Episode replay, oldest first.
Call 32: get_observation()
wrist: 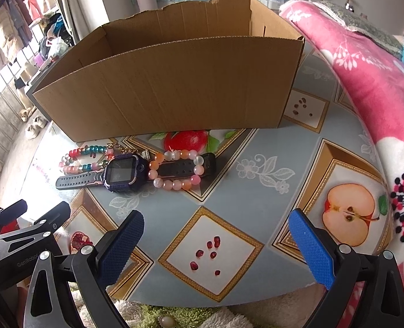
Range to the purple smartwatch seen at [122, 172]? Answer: 16.2 cm
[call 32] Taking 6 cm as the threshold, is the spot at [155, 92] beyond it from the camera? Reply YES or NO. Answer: YES
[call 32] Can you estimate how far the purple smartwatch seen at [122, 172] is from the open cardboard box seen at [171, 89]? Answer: 9.1 cm
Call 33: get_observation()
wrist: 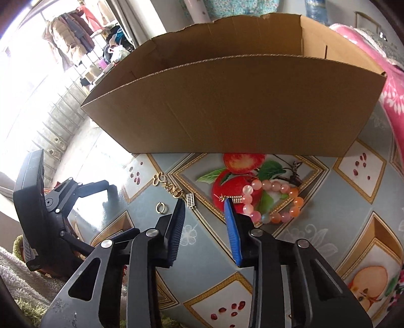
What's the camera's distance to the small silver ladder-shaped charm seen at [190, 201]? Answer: 16.4 cm
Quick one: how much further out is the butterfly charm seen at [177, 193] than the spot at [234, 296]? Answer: 6.9 cm
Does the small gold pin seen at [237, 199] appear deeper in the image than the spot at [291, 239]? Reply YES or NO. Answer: YES
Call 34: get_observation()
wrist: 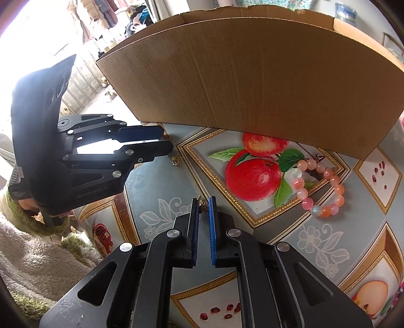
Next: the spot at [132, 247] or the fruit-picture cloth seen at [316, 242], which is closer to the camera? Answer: the spot at [132, 247]
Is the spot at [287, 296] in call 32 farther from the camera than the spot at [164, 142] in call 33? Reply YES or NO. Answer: NO
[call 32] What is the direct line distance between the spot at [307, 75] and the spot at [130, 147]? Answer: 27.5 cm
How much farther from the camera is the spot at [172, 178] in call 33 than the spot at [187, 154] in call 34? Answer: 2.8 cm
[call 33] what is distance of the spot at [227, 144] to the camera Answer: 15.9 cm
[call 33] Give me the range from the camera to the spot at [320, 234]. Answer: 10.6 cm
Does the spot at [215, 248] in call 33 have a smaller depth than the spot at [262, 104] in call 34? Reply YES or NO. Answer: NO
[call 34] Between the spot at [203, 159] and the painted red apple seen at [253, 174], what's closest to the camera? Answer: the painted red apple seen at [253, 174]
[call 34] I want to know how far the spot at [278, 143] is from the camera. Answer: 13.8 cm
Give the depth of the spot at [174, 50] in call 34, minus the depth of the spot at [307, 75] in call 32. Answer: -13.2 cm
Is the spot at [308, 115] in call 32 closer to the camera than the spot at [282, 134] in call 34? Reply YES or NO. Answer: NO
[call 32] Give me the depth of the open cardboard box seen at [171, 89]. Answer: 13.5 cm
